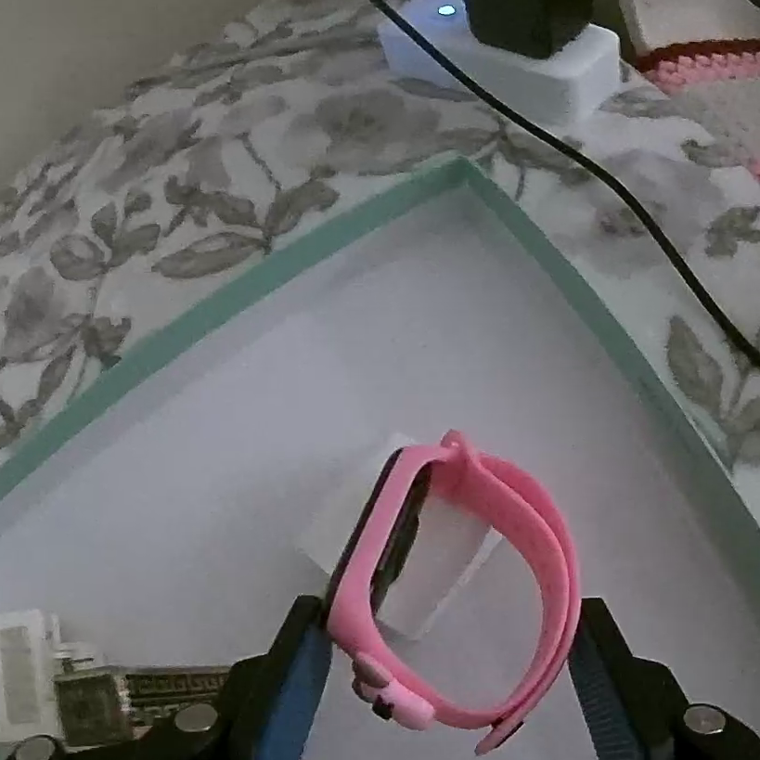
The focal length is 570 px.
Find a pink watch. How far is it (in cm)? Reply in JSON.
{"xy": [487, 485], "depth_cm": 12.7}
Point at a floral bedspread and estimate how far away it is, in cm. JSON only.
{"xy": [276, 125], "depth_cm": 25.2}
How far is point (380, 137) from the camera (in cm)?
23.1
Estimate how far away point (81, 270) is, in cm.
25.5
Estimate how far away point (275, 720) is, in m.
0.08
